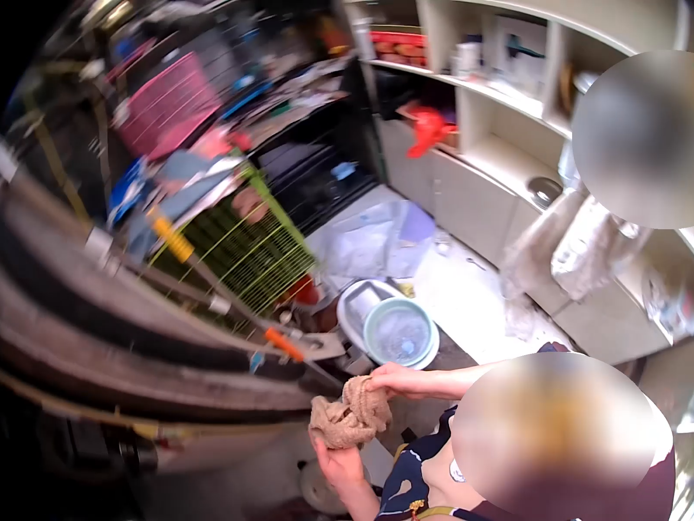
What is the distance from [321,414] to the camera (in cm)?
44.4

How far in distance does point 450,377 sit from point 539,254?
0.771 metres

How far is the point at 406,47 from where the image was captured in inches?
33.11

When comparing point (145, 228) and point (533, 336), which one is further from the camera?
point (533, 336)

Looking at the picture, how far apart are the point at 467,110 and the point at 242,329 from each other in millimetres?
1197

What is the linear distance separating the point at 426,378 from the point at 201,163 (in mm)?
754

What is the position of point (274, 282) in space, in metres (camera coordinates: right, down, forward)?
(-0.264, 0.076, 0.938)

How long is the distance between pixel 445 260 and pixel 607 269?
1.019m

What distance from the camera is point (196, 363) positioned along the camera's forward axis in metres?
0.489

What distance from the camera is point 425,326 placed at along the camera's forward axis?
128.5cm

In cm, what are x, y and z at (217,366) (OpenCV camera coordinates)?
(-31.8, 24.6, 55.0)

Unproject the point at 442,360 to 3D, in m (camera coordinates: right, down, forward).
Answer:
(0.484, 0.514, 1.246)

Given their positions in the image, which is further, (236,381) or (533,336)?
(533,336)

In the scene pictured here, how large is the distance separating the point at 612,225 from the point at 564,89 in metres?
0.432

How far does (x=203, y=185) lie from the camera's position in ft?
1.966

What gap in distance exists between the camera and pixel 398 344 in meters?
1.295

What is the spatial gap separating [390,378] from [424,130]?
38.76 inches

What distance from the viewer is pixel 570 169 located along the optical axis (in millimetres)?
563

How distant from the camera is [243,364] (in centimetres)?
65.5

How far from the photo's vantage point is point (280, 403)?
81.5 cm
